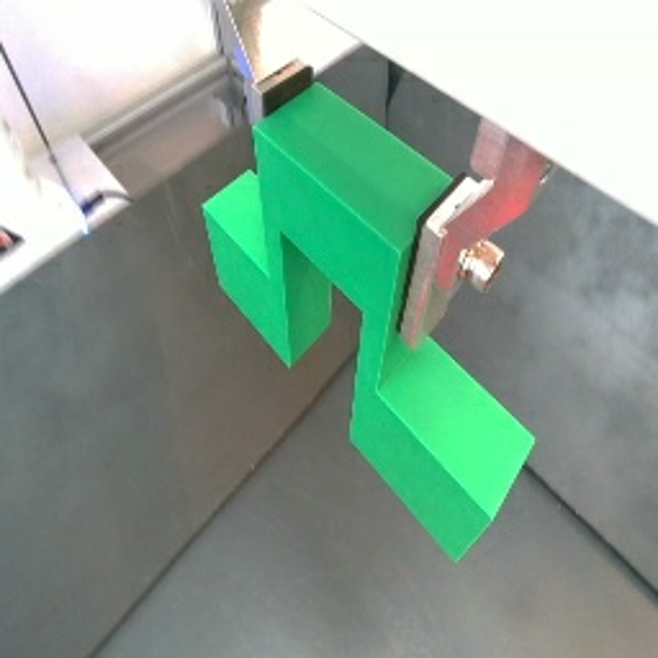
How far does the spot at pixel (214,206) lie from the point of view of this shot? 21.0 centimetres.
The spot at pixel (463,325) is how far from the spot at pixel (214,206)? 27.8 centimetres.
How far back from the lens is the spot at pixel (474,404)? 15.9 centimetres.
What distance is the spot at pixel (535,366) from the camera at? 36.4 centimetres.
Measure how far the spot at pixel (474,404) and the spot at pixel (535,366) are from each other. 24.5 centimetres.
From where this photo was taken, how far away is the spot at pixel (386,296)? 12.8 centimetres.
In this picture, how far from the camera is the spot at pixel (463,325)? 40.1 centimetres.
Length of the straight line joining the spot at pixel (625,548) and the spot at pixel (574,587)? 5.0 centimetres.
